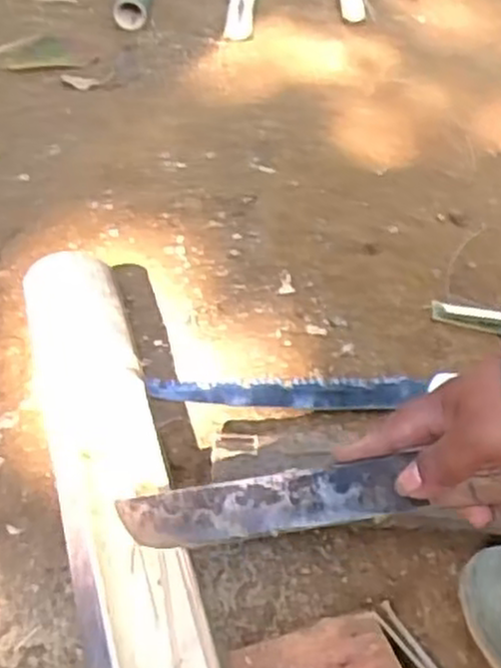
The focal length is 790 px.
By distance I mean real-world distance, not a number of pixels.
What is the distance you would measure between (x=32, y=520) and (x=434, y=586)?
12.94 inches

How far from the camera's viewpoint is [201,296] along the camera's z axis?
33.10 inches

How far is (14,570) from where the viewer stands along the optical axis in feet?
1.999

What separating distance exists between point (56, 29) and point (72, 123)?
356 mm

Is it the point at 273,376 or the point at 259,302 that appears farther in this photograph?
the point at 259,302

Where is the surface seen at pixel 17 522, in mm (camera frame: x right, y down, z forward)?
(-191, 155, 639)

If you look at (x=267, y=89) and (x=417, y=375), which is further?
(x=267, y=89)

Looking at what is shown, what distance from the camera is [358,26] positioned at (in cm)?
144.8

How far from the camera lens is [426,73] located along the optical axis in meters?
1.298

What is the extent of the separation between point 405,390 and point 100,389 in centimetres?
29.4

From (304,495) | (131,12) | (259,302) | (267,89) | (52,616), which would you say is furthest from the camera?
(131,12)

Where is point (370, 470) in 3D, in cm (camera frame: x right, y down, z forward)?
(7.0, 7.9, 45.6)

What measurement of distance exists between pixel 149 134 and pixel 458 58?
0.602 meters

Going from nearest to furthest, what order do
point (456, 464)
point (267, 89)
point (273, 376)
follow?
point (456, 464) → point (273, 376) → point (267, 89)

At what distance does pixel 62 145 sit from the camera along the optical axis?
1.094 metres

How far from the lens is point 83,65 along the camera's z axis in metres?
1.276

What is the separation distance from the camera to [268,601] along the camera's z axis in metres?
0.600

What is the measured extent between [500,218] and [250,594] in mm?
654

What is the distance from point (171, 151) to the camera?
1073mm

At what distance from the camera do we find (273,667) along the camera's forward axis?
53.0 centimetres

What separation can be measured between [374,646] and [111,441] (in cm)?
24.2

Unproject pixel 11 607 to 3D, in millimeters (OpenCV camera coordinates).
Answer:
(-181, 207, 590)
